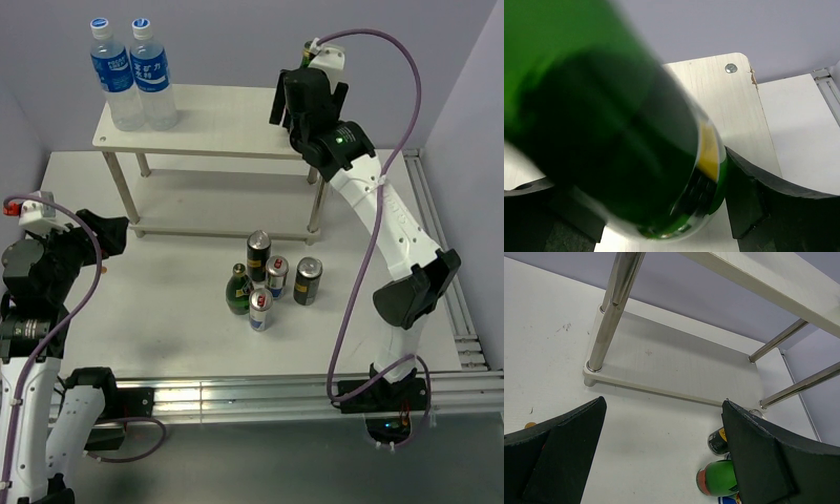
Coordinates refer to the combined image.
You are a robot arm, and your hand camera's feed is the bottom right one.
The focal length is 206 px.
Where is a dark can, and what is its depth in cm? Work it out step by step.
Location: (719, 440)
Edge pixels: (714, 431), (721, 454)
Size in pixels = √((721 − 714)² + (454 − 431)²) = 24 px
True size ≈ 5.8 cm
Distance from the camera = focal length × true size ÷ size in pixels = 206 × 5.8 ÷ 24 = 49.8 cm
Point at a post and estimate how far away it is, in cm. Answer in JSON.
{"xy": [611, 309], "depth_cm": 27.1}
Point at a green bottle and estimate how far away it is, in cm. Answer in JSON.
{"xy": [722, 478], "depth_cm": 38.9}
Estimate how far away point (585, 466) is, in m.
0.117
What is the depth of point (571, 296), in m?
0.532
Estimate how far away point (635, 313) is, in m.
0.614
